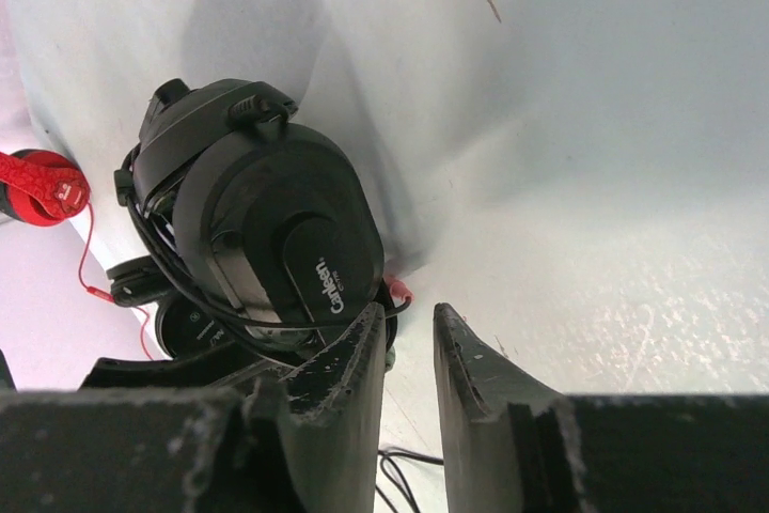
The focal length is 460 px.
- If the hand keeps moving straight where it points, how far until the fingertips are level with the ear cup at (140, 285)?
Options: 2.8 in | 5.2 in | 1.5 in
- 5.2 in
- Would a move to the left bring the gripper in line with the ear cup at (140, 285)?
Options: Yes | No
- Yes
